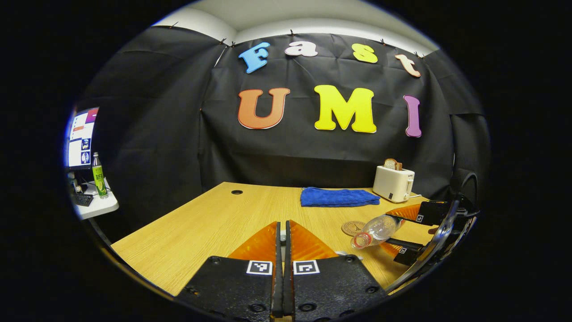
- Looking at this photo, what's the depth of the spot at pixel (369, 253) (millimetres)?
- 213 mm
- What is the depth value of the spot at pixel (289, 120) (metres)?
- 0.712 m
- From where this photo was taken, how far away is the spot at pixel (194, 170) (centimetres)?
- 75.7 cm
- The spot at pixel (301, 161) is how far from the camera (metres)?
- 0.706 m
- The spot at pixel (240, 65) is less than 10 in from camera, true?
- no
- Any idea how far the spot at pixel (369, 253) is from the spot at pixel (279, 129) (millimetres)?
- 702 mm
